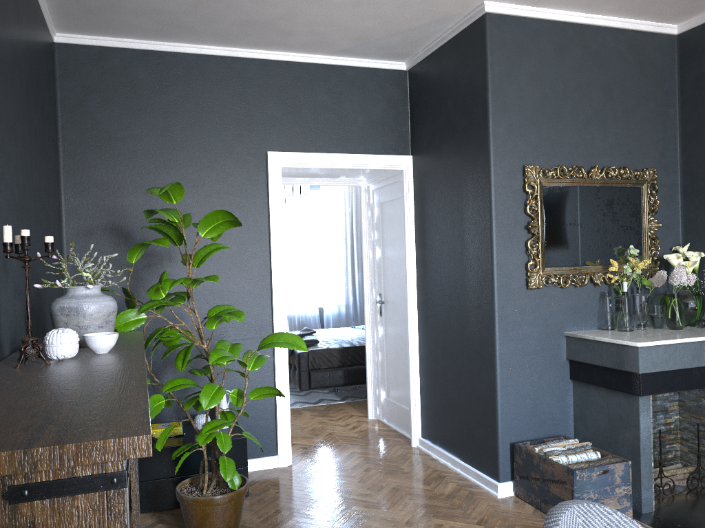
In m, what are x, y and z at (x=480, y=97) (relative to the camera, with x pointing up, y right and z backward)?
(1.10, 0.79, -3.79)

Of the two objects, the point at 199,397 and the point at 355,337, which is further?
the point at 355,337

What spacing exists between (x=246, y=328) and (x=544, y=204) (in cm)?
219

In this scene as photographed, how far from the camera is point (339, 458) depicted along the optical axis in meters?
4.55

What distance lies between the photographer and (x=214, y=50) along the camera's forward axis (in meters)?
4.26

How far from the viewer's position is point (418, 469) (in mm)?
4250

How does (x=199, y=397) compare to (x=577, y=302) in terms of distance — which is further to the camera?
(x=577, y=302)

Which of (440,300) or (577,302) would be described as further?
(440,300)

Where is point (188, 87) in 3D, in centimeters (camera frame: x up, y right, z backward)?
(129, -113, -422)

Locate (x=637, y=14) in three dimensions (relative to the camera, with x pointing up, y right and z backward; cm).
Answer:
(167, 183, -393)

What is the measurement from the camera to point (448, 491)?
12.6ft

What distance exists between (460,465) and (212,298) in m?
2.06

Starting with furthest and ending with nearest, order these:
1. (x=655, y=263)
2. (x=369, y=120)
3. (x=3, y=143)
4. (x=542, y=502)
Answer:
(x=369, y=120) → (x=655, y=263) → (x=542, y=502) → (x=3, y=143)

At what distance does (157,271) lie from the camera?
4.15 meters

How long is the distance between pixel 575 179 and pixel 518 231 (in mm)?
529

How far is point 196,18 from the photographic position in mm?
3771

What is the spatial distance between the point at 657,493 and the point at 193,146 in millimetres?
3701

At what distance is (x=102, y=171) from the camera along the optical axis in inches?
159

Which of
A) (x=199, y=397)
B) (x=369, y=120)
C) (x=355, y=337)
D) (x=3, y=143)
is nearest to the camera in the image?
(x=3, y=143)

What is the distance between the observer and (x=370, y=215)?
5.63 meters

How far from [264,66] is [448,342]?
7.80 ft

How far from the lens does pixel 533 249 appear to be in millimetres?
3770

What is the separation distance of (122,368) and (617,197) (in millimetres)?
3362
